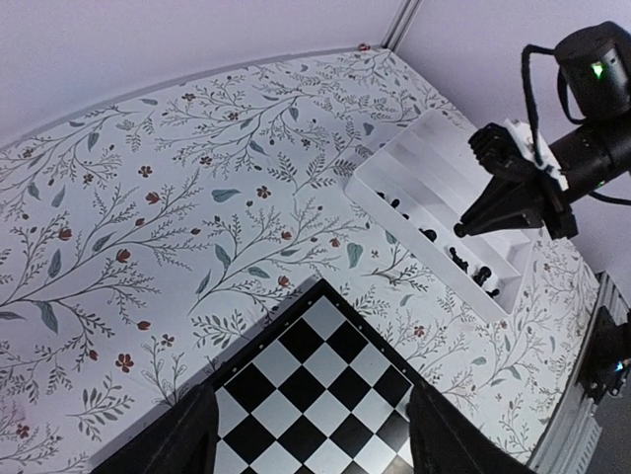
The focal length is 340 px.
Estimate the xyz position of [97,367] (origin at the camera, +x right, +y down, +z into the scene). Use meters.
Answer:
(-0.190, 0.120, 0.239)

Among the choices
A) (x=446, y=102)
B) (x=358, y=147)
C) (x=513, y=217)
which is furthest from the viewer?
(x=446, y=102)

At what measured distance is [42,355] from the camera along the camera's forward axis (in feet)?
0.734

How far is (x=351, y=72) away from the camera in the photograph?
1.895 feet

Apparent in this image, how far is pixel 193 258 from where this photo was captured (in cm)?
32.0

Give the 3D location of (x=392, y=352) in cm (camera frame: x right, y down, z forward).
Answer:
(7.9, 11.8, 31.2)

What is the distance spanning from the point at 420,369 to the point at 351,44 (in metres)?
0.655

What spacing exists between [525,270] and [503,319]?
2.99 inches

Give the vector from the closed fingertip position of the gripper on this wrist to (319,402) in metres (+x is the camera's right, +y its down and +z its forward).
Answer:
(0.006, 0.097, 0.175)

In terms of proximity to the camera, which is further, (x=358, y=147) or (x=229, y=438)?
(x=358, y=147)

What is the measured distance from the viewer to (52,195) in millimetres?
300

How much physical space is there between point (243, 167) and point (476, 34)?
572 mm

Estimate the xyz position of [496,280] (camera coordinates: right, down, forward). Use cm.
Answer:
(25.4, 6.7, 41.4)

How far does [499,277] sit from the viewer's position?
1.371 feet

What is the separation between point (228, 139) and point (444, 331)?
1.155 ft

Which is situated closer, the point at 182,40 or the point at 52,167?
the point at 52,167

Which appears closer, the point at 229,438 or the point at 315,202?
the point at 229,438

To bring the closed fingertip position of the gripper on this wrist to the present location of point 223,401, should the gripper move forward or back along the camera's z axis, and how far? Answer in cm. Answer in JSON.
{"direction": "forward", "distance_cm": 15.3}

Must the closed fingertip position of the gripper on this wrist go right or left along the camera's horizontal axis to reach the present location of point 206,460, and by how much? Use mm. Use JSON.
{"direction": "left", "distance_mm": 31}

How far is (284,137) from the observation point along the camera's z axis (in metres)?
0.437

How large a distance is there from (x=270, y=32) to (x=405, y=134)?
0.290m

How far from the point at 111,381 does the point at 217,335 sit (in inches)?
4.26

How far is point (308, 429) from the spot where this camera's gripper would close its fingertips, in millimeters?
197

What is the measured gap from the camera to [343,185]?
425 mm

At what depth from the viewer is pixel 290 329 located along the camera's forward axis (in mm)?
296

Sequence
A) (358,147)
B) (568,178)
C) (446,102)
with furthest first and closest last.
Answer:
1. (446,102)
2. (358,147)
3. (568,178)

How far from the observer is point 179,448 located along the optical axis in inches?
2.55
